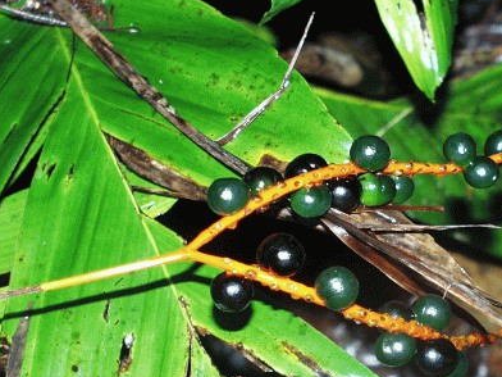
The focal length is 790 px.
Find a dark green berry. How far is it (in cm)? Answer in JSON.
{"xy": [281, 254], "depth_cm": 17.9}
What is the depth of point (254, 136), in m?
0.21
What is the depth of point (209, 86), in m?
0.22
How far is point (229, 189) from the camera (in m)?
0.18
